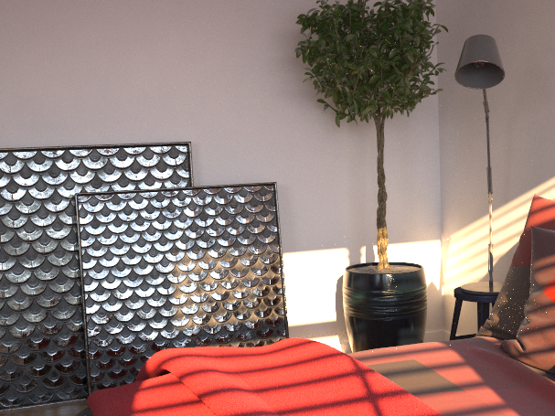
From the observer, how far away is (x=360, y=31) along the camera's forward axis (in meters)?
4.01

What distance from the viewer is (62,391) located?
394 centimetres

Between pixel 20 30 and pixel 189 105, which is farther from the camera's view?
pixel 189 105

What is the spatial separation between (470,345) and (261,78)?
221 cm

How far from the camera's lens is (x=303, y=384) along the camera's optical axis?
2.05 m

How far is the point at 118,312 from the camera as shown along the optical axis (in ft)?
12.9

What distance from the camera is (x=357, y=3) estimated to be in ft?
13.3

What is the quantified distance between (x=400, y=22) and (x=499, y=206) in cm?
108

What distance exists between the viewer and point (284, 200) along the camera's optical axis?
4422 millimetres

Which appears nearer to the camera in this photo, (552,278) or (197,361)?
(197,361)

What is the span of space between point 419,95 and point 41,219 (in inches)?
78.3

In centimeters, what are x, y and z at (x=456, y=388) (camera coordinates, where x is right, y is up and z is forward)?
(47, -48, 214)

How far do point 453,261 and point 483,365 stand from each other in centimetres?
234

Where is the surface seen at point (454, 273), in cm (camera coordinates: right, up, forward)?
(102, -38, 464)

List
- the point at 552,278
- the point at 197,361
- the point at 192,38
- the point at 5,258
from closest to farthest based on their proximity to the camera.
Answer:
the point at 197,361 → the point at 552,278 → the point at 5,258 → the point at 192,38

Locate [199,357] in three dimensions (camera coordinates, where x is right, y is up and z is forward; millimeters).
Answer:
(-216, -414, 2249)

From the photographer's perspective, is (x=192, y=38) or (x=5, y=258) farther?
(x=192, y=38)

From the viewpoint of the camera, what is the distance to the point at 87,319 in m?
3.88

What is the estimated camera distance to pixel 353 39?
13.3ft

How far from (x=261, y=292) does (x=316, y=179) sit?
0.73 m

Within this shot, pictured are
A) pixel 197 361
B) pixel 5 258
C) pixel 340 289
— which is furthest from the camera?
pixel 340 289

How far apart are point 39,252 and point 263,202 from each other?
1.14 m

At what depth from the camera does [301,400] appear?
195 cm
